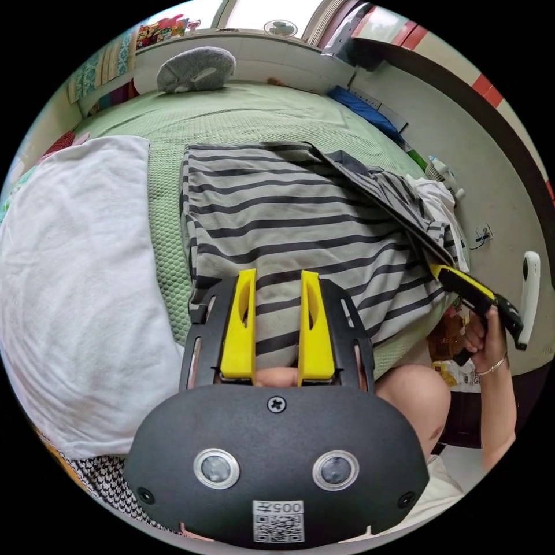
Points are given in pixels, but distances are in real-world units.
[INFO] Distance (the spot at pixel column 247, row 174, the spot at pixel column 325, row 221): 0.15 meters
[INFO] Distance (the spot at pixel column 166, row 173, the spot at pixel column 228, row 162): 0.12 meters
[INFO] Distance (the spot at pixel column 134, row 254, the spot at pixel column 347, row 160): 0.46 meters
